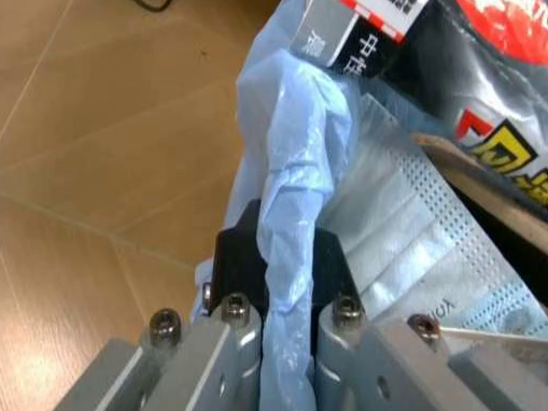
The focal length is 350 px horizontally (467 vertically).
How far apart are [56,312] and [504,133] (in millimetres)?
508

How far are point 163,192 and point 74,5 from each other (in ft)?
1.060

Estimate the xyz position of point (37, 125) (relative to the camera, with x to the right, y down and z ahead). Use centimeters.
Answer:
(-37.1, -9.5, 51.6)

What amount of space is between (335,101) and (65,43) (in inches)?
25.50

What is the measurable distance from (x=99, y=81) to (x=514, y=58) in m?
0.629

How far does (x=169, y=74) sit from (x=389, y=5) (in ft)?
2.045

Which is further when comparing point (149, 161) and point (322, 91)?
point (149, 161)

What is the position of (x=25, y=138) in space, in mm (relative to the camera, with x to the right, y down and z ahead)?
(-380, -78, 502)

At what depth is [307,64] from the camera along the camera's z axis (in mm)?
94

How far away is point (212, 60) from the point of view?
2.279 feet

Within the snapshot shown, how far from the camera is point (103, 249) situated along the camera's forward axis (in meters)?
0.492

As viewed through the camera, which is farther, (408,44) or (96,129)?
(96,129)

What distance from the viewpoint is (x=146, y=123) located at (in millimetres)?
591

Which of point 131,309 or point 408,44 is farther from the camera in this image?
point 131,309

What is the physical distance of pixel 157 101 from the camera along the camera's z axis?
61.4 centimetres

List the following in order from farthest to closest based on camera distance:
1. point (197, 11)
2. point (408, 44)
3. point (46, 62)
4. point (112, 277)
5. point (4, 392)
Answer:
point (197, 11)
point (46, 62)
point (112, 277)
point (4, 392)
point (408, 44)

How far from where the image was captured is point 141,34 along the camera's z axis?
651 mm

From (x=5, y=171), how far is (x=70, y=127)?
0.345 feet

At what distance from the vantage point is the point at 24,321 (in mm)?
423

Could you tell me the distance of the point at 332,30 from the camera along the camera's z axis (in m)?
0.087

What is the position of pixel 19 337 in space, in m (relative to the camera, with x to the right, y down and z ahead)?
(-0.327, 0.127, 0.415)

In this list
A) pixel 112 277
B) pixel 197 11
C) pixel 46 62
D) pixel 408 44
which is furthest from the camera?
pixel 197 11

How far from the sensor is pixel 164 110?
613 mm
